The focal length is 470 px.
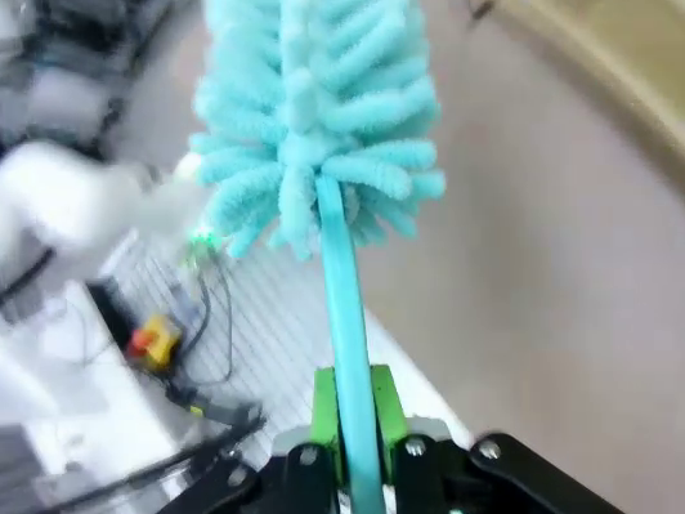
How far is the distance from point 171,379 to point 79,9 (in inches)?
71.24

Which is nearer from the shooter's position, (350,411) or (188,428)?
(350,411)

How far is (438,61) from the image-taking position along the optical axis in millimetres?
566

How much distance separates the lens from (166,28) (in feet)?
6.88

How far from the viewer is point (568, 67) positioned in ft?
1.62

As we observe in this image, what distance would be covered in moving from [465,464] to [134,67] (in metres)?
2.62

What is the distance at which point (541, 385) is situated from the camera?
511 mm

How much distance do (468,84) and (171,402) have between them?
2.724ft

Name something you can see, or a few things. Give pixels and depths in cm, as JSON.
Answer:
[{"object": "shelf boards", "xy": [614, 48], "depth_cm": 33.3}]

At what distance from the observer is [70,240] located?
0.56 m

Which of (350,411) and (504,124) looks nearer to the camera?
(350,411)

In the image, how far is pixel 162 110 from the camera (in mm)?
2081

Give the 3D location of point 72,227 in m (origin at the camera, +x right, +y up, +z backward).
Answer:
(-0.367, 0.040, -0.558)

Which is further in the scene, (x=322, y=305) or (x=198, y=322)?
(x=198, y=322)

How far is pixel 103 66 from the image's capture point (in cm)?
199.5

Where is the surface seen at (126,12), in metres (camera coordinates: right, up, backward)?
(-1.098, 1.242, -1.955)

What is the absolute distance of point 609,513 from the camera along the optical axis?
0.07m

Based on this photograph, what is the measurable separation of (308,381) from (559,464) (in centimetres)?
45.8
